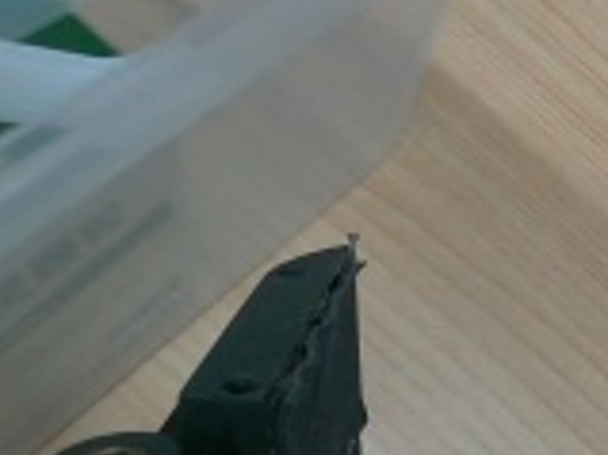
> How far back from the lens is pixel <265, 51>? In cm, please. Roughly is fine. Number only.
14
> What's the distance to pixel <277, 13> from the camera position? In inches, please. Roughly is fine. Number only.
5
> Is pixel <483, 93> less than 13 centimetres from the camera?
Nope.
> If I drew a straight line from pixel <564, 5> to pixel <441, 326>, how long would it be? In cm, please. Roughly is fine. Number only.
13
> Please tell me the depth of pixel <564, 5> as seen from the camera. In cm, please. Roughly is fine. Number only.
27
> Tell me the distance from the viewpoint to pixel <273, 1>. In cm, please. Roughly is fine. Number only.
13
